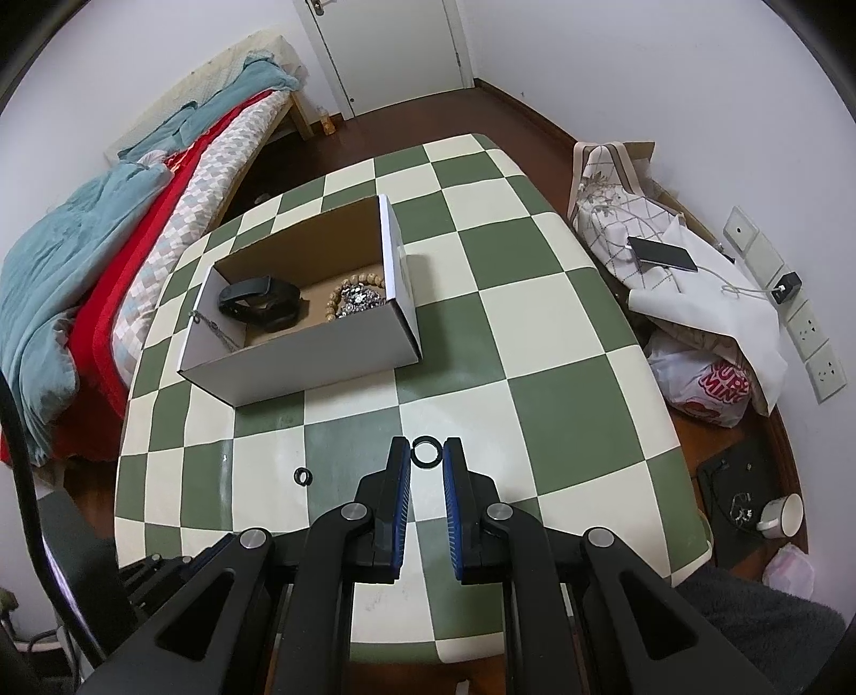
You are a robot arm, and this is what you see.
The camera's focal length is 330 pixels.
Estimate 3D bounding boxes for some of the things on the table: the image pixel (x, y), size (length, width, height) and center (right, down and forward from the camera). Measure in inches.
1. white cardboard box: [314, 253]; [7.7, 5.2, 2.9]; [-4.2, -1.4, 9.8] in

